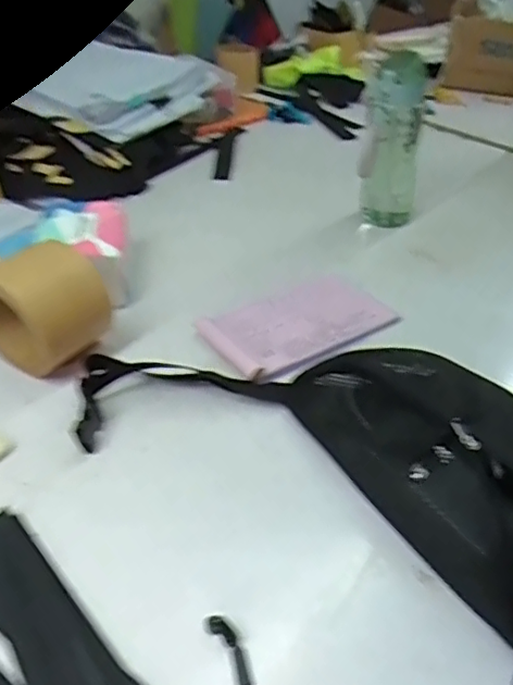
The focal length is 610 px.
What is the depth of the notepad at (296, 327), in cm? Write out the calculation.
Endpoints: (220, 355), (378, 300)
Actual span ≈ 17.7 cm
Apparent span = √((378 - 220)² + (355 - 300)²) = 167 px
Depth = focal length · actual span / apparent span = 610 · 17.7 / 167 = 64.7 cm
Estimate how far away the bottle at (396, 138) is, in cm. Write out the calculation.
Endpoints: (401, 50), (381, 227)
Actual span ≈ 23.1 cm
Apparent span = √((401 - 381)² + (227 - 50)²) = 178 px
Depth = focal length · actual span / apparent span = 610 · 23.1 / 178 = 79.2 cm
